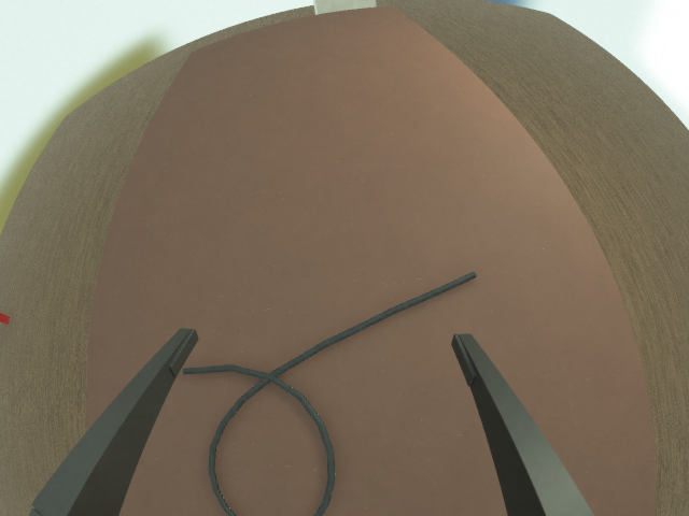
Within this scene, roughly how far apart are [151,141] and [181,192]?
0.220m

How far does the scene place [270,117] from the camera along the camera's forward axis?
0.413m

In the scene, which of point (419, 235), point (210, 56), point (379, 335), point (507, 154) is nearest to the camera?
point (379, 335)

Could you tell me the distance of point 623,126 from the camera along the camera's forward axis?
1357 mm

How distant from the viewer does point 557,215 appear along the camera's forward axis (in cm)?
28.2

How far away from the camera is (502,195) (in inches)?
11.89

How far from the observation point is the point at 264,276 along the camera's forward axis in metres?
0.288

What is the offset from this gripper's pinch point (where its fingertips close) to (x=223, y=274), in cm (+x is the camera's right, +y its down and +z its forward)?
(-12.3, -1.3, 18.9)

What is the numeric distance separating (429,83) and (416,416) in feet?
1.614

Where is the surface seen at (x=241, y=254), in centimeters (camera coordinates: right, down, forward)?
(-11.3, -0.4, 30.3)

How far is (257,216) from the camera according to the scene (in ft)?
1.062

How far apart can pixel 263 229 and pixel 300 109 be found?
9.06 inches

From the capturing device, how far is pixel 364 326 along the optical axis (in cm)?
24.9

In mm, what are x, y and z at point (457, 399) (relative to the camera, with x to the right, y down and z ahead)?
(97, 123, 215)

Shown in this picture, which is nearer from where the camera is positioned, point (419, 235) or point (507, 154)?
point (419, 235)

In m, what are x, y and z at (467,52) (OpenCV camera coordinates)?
(1.044, -1.746, 1.839)

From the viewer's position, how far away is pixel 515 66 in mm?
1723

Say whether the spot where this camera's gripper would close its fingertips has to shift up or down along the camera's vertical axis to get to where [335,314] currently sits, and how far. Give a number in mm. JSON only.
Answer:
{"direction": "down", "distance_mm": 21}

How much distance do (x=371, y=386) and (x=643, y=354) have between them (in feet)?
4.714

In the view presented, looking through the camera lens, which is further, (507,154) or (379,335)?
(507,154)

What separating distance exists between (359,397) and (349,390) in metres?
0.010

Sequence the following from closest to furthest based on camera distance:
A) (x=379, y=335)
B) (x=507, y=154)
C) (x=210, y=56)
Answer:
(x=379, y=335) < (x=507, y=154) < (x=210, y=56)

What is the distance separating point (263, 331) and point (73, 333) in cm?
170.5

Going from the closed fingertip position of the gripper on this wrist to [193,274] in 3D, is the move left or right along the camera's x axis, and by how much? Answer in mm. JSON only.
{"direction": "left", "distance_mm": 165}

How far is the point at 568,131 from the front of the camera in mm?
1330

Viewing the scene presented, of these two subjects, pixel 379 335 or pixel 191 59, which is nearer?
pixel 379 335

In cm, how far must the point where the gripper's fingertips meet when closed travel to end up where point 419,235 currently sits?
21.1
